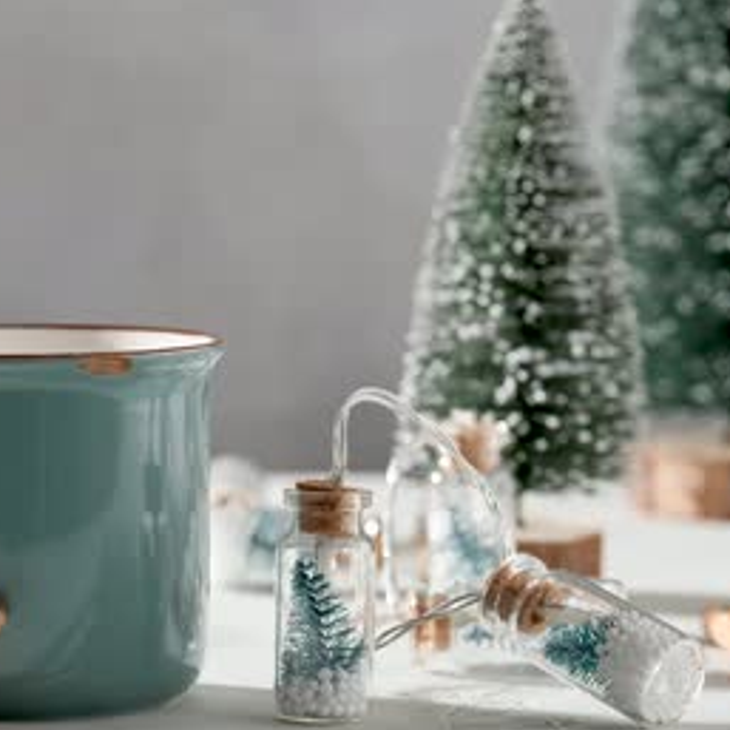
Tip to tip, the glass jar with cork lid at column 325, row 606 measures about 0.054 meters.
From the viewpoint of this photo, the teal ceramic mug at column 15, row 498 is 0.716 meters away.
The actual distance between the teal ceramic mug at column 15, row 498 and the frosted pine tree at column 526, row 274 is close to 0.249 meters.
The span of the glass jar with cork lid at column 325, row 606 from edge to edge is 0.021 meters.
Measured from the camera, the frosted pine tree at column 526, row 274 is 0.921 meters away.
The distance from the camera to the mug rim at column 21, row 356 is 0.716 meters.
